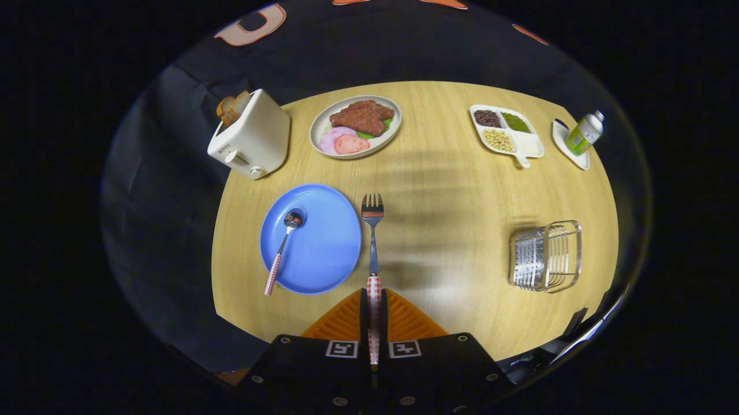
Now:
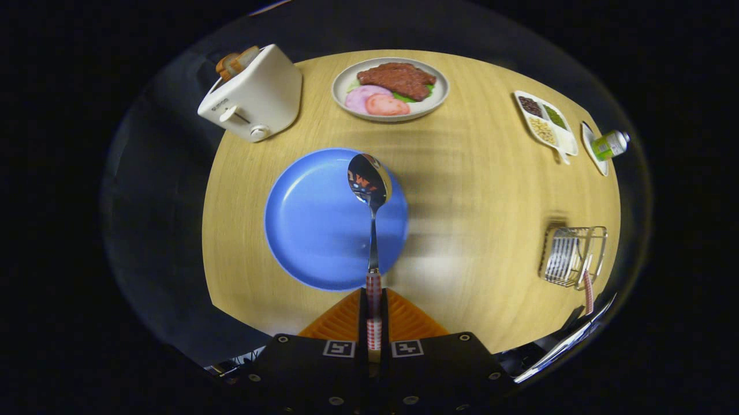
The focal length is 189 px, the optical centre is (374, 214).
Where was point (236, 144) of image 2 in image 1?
[240, 181]
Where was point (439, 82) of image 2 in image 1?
[396, 114]
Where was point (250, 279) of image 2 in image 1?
[250, 291]
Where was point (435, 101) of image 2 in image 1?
[391, 134]
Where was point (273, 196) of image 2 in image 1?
[266, 223]
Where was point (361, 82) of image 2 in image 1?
[333, 124]
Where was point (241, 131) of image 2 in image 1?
[243, 170]
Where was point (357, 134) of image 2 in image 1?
[329, 171]
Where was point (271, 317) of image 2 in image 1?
[265, 325]
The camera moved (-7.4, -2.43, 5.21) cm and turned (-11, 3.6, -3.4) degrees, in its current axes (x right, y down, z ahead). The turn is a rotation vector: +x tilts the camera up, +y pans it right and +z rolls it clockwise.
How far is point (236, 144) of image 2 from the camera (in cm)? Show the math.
In image 1: (240, 181)
Lens distortion: too large to triangulate
Estimated depth ≈ 31.4 cm
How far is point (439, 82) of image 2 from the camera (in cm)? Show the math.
In image 1: (396, 114)
Lens distortion: too large to triangulate
Estimated depth ≈ 24.4 cm
